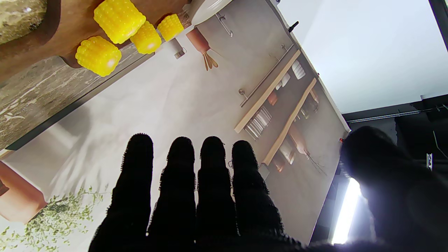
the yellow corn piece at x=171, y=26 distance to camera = 14.1 in
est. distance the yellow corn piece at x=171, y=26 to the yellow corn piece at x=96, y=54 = 6.9 in
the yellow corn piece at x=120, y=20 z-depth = 7.7 in
